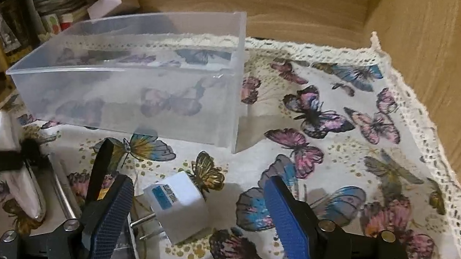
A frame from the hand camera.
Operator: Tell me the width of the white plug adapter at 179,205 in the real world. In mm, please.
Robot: For the white plug adapter at 179,205, the width is 29 millimeters.
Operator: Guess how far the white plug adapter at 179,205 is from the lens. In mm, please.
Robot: Seen from the camera, the white plug adapter at 179,205 lies at a depth of 120 millimeters.
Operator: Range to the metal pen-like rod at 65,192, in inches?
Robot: From where the picture was taken, the metal pen-like rod at 65,192 is about 6.3 inches away.
